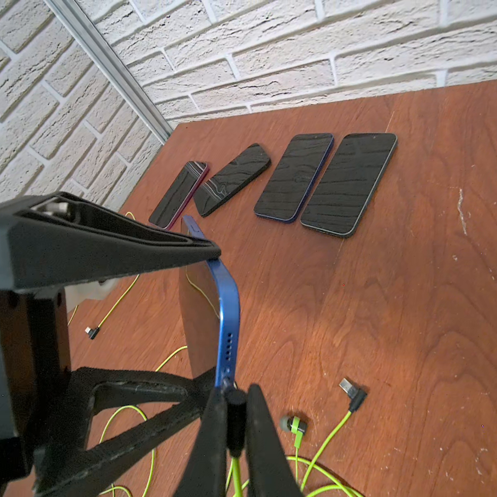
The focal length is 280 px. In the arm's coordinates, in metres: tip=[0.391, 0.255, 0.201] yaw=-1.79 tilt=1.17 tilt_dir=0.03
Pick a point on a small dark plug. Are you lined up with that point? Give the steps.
Small dark plug: at (235, 409)
Where the gripper would land if lowered vertically: (239, 403)
Offset right in the image ≈ 0.007 m
Offset up in the image ≈ -0.004 m
Image right, in the arm's axes = (cos(yaw), sin(yaw)) = (cos(-1.79), sin(-1.79)) = (-0.217, -0.976)
Image up, in the arm's axes = (-sin(yaw), cos(yaw)) = (0.976, -0.217)
Move = offset right × image right + offset up × image up = 0.007 × (-0.217, -0.976) + (-0.004) × (0.976, -0.217) = (-0.005, -0.006) m
Goal = tip + move = (0.391, 0.255) + (-0.005, -0.006) = (0.386, 0.249) m
Length of the move = √((-0.005)² + (-0.006)²) = 0.008 m
Lined up (within 0.02 m)? 0.008 < 0.02, so yes
